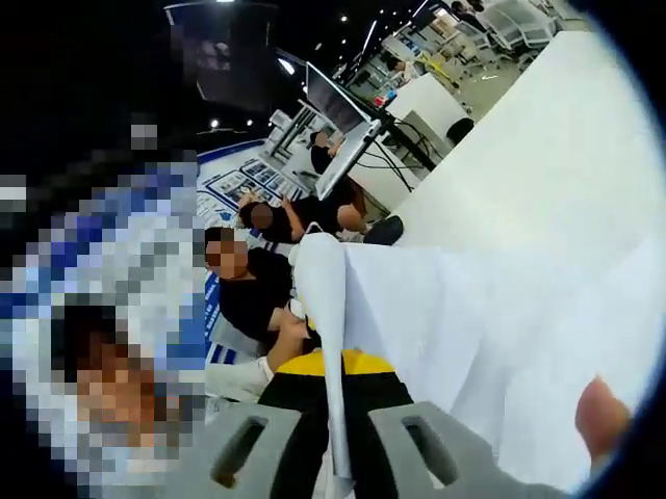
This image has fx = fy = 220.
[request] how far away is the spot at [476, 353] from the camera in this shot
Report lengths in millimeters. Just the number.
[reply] 159
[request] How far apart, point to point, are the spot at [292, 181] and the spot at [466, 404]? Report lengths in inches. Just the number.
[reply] 178.0
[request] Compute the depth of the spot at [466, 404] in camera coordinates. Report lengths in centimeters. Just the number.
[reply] 13.3
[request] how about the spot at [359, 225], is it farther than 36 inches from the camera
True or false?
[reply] true
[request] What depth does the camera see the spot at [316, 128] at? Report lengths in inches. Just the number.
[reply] 158.9
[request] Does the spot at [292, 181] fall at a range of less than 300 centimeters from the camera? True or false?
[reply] false
